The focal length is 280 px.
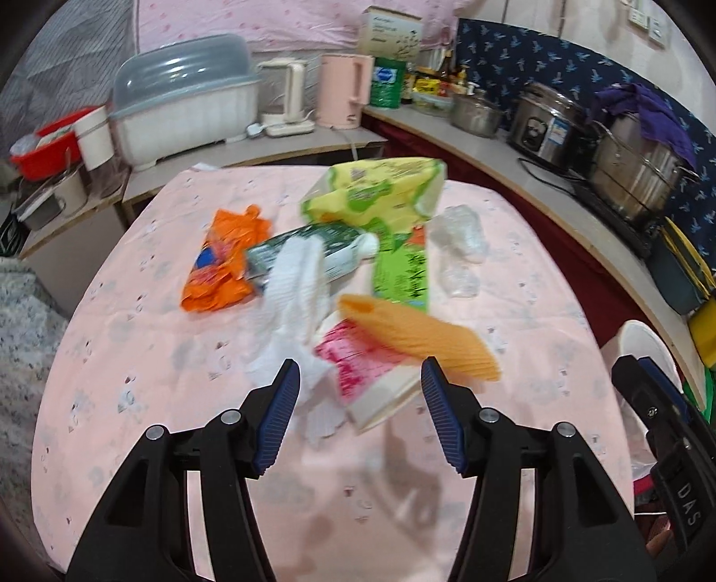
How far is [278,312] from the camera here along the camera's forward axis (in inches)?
7.85

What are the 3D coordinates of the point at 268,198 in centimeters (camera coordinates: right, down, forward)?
(-13.3, -13.5, 37.5)

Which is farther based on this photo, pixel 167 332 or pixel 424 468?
pixel 167 332

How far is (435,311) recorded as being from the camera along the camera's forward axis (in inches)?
10.51

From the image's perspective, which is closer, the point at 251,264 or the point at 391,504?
the point at 391,504

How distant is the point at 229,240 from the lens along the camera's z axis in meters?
0.294

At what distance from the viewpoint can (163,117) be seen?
0.411 m

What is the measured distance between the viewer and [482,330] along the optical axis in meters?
0.256

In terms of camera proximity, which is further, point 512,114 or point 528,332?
point 512,114

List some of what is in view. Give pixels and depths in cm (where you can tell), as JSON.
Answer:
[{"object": "toothpaste-like tube", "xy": [342, 261], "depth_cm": 24.9}, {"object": "pink-printed paper cup", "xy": [372, 376], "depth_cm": 17.4}, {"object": "orange wrapper", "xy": [219, 269], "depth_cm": 22.9}, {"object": "crumpled white tissue", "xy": [291, 305], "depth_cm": 20.0}, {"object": "yellow-green snack bag", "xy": [381, 193], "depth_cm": 26.9}, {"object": "orange foam net sleeve", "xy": [416, 336]}]

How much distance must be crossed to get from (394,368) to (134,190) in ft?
2.063

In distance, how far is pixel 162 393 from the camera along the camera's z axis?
177 mm

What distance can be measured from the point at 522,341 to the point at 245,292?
0.279 meters

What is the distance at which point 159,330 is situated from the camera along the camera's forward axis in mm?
215

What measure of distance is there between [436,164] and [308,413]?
0.258m

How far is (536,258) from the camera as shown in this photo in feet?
1.155

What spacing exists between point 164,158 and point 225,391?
660 mm

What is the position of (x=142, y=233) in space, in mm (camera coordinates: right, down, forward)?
(-320, -85, 307)
